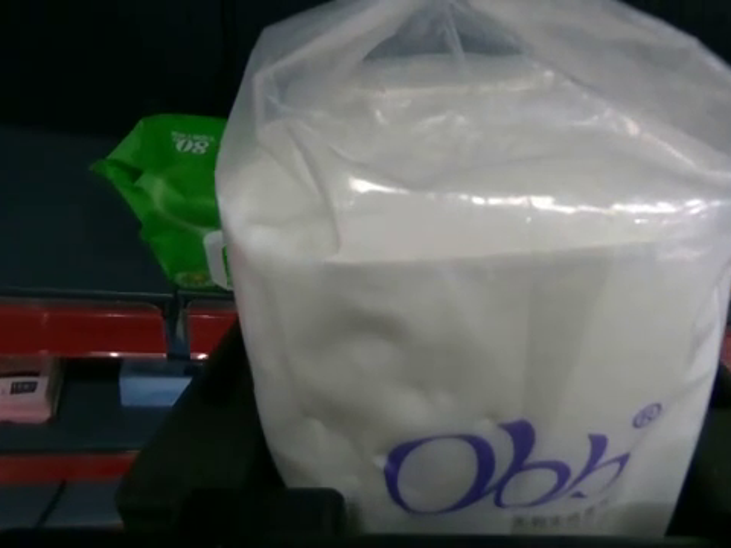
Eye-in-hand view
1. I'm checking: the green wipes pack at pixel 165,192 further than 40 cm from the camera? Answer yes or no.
no
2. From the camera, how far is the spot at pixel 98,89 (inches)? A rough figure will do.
17 in
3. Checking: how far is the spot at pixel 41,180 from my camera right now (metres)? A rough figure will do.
0.38 m
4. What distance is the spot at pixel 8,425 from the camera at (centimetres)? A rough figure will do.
67 cm
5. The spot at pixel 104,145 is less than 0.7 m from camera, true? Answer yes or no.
yes
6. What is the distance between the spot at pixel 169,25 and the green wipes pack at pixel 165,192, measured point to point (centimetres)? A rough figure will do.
28 cm
